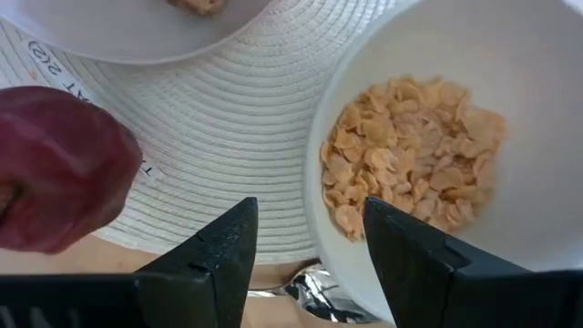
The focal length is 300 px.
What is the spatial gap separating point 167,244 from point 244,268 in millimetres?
119

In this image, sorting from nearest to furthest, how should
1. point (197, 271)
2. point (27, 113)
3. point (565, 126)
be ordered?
point (197, 271) → point (27, 113) → point (565, 126)

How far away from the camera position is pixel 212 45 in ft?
0.54

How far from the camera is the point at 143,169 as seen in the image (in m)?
0.17

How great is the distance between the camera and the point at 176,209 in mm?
181

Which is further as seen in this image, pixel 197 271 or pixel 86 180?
pixel 86 180

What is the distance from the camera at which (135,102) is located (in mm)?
169

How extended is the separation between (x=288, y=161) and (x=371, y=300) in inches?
3.51

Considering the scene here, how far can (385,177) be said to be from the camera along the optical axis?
164 millimetres

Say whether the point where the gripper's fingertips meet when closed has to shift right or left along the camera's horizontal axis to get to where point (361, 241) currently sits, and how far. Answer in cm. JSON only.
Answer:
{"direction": "right", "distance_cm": 2.8}

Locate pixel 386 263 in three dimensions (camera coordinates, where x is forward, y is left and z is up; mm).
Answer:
(88, -29, -29)

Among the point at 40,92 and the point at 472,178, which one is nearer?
the point at 40,92

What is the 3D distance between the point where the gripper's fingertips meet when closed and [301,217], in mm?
84

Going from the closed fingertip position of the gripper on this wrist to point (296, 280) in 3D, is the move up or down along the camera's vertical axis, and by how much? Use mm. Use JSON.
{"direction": "down", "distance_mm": 58}

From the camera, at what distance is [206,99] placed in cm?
17.4

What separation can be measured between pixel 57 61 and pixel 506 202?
256 millimetres

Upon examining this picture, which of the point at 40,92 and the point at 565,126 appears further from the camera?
the point at 565,126

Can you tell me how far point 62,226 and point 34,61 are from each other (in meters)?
0.11

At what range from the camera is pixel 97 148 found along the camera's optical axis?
0.384ft

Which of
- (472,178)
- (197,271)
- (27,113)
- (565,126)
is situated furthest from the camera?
(472,178)

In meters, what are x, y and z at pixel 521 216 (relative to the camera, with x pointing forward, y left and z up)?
(0.152, -0.119, -0.026)

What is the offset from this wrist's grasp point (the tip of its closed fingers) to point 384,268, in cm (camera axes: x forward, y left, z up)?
(-2.0, -1.8, -1.3)

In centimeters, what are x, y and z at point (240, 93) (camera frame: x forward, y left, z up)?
(17.5, 2.9, 4.2)

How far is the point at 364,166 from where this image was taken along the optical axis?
16.1 centimetres

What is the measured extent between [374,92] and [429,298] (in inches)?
4.51

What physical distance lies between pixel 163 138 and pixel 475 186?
182 millimetres

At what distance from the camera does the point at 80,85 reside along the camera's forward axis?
164 mm
